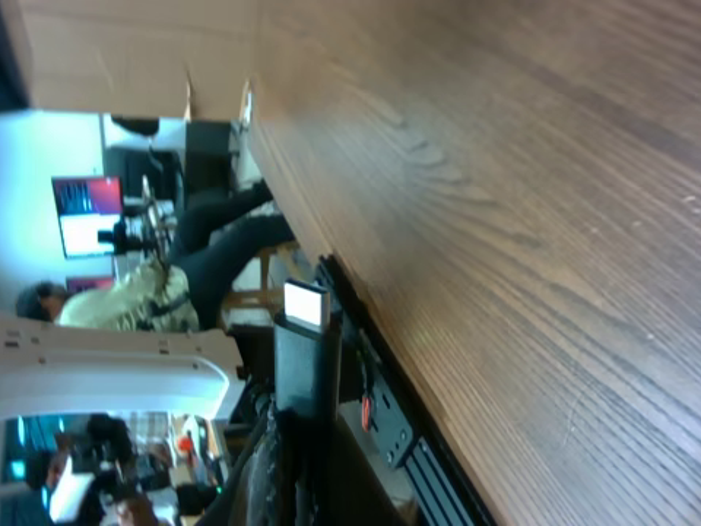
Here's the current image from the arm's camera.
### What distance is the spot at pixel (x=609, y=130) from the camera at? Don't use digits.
ten inches

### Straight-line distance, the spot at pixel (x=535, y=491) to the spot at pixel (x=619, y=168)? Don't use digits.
nine inches

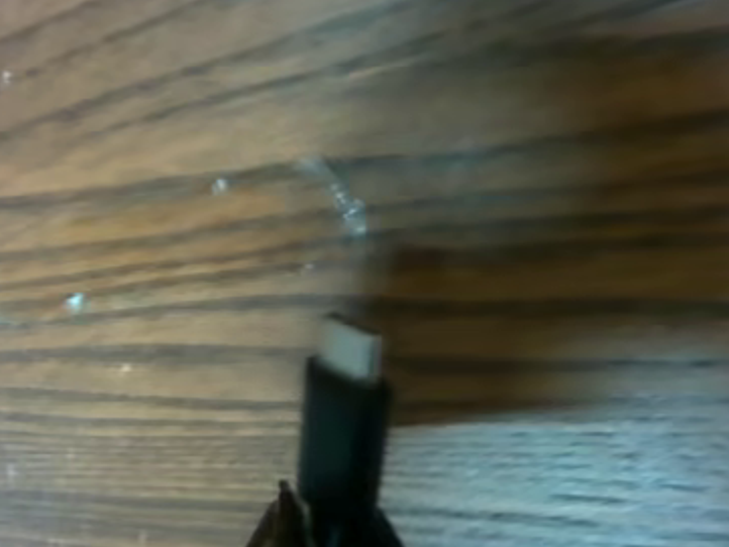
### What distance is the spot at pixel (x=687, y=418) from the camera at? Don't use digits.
four inches

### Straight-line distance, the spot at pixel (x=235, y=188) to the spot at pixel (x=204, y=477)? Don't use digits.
two inches

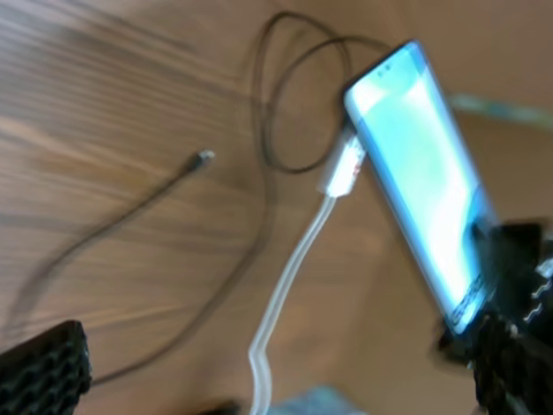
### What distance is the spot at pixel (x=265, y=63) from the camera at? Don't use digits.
seventeen inches

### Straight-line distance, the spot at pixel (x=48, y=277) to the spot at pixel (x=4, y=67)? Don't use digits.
seven inches

